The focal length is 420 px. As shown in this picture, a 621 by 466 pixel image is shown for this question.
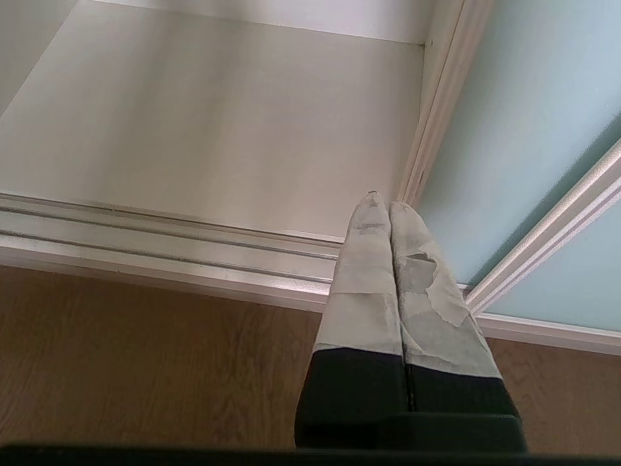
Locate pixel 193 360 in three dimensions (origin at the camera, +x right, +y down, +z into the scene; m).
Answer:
(-0.181, 0.198, 0.664)

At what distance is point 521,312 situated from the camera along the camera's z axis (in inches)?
22.14

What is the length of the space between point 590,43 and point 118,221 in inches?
26.18

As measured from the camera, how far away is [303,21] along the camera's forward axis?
848 mm

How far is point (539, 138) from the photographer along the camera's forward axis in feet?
1.011

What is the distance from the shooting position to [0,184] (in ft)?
2.371

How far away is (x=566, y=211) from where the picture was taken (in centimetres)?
33.8

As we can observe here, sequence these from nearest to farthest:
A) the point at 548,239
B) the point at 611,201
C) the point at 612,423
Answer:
1. the point at 611,201
2. the point at 548,239
3. the point at 612,423

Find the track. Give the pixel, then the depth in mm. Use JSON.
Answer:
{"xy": [125, 239], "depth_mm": 677}

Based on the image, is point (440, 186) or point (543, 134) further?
point (440, 186)

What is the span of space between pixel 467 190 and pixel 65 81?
774 millimetres

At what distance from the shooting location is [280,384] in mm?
643

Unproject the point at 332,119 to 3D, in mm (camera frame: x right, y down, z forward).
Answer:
(41, -207, 760)

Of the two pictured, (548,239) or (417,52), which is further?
(417,52)

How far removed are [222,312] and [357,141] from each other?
372 mm

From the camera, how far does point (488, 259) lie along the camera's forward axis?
0.509 m

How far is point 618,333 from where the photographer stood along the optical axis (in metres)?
0.576

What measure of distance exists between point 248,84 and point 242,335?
0.460m

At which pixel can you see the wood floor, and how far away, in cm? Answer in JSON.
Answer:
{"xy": [92, 362], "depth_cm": 66.7}
